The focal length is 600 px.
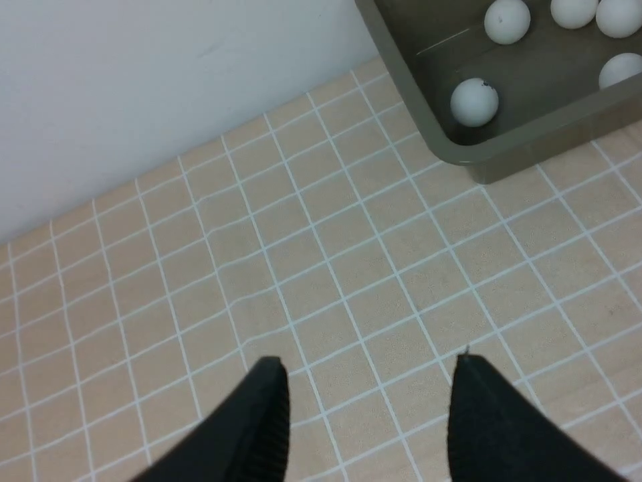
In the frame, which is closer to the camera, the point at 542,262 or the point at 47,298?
the point at 542,262

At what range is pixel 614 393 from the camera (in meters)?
0.398

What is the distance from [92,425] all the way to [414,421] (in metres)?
0.266

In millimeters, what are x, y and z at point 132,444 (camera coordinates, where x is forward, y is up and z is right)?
(489, -162, -149)

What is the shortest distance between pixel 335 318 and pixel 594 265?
20.2 cm

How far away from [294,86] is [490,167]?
0.766 feet

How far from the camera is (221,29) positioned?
1.730ft

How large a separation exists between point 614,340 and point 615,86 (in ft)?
0.575

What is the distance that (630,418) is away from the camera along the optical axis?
1.276 feet

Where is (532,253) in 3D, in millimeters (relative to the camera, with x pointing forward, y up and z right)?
(460, -10, 164)

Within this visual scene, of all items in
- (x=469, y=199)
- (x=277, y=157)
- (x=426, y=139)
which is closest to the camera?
(x=426, y=139)

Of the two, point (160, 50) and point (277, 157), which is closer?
point (160, 50)

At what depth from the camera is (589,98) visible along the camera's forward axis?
0.403 meters

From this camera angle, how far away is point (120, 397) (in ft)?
1.678

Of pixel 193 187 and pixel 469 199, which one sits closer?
pixel 469 199

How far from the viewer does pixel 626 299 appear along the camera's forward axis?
42.3 centimetres

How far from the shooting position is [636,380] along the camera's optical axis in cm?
39.8

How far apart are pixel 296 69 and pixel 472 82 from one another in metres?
0.177

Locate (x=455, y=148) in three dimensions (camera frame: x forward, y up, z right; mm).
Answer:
(416, 65, 93)

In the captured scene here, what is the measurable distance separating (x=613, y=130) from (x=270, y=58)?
12.12 inches

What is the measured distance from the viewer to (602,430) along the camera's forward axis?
0.391 m

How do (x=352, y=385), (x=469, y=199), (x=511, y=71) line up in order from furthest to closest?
(x=511, y=71) → (x=469, y=199) → (x=352, y=385)

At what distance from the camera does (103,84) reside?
0.533 meters
